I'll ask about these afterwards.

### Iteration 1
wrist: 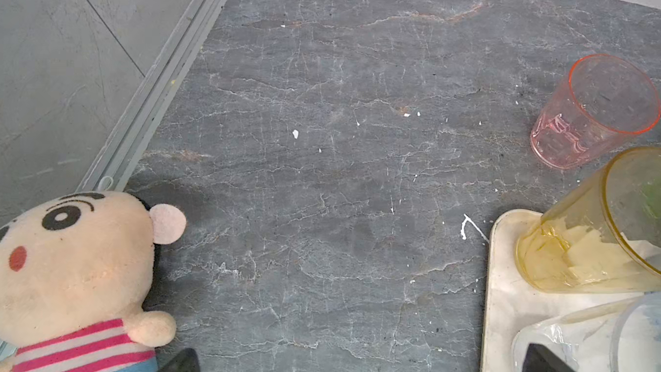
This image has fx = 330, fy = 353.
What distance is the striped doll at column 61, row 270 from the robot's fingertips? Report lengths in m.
0.234 metres

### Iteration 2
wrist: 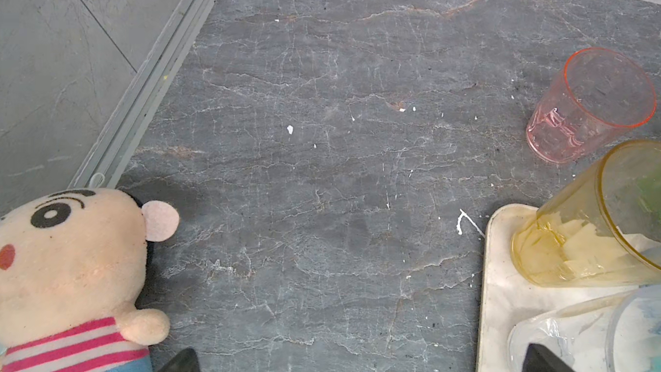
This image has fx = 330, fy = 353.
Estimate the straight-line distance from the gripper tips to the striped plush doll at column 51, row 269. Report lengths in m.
0.235 metres
